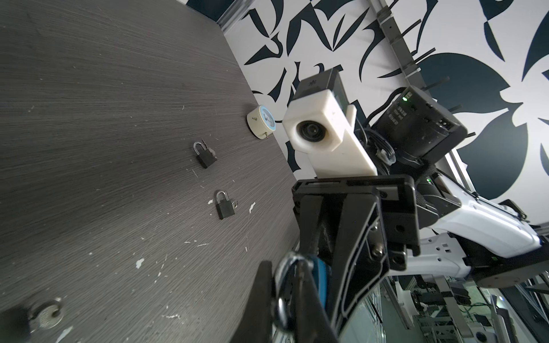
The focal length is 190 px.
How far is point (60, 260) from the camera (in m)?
0.19
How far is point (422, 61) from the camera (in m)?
0.54
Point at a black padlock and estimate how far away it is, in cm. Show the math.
Position in the image: (206, 156)
Edges: (196, 141), (212, 164)
Size in pixels = √((212 - 196)² + (164 - 141)²) = 28 px
Physical size ≈ 5.5 cm
Distance from the camera = focal length × physical size / size in pixels = 190 × 5.5 / 28 = 37.3 cm
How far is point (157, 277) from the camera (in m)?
0.25
